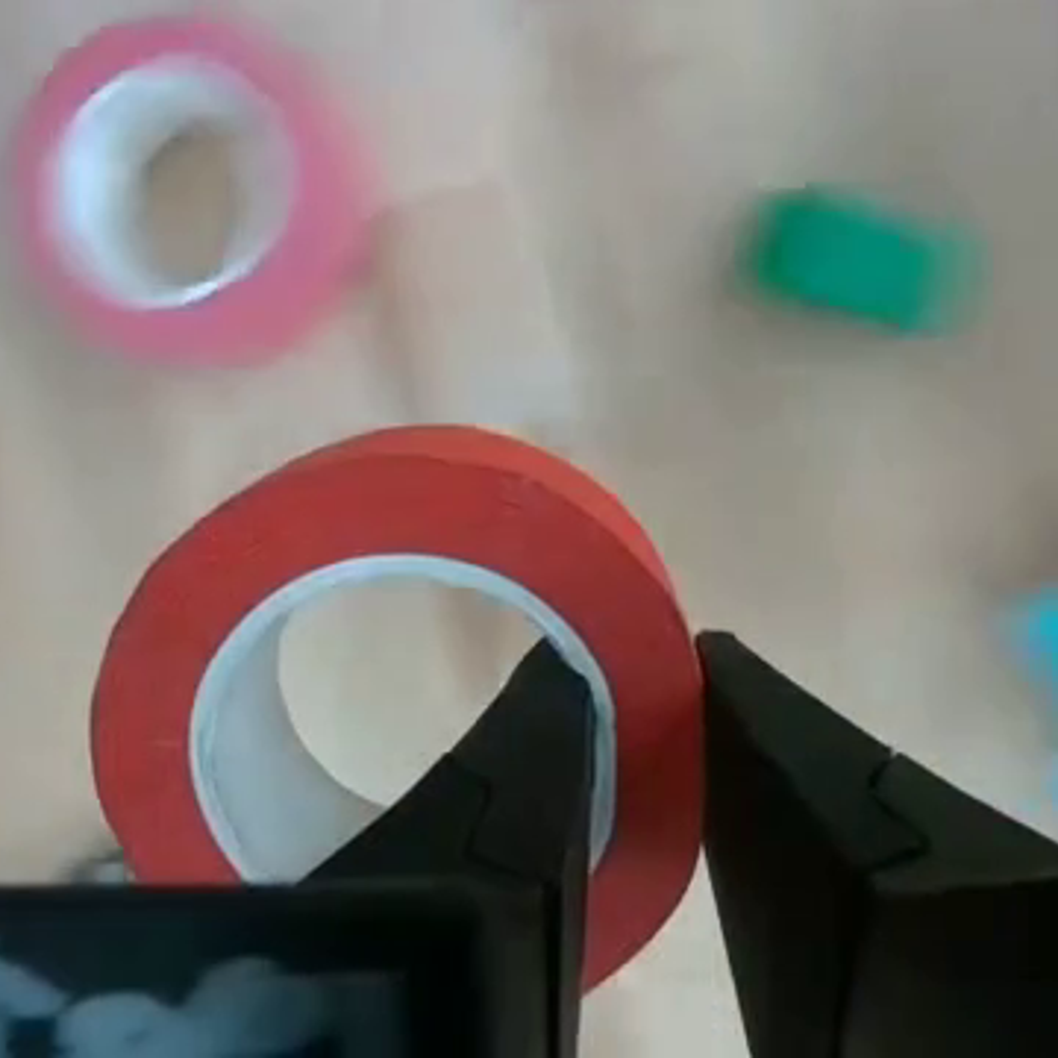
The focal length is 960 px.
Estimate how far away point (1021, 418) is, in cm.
19.2
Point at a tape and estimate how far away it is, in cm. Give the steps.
Position in the image: (168, 74)
Endpoints: (19, 189), (362, 189)
Apparent size = 362 - 19 = 343 px
Physical size: about 7.5 cm
Depth = focal length * physical size / apparent size = 960 * 7.5 / 343 = 21.0 cm
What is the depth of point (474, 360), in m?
0.200
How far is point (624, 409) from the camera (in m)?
0.199
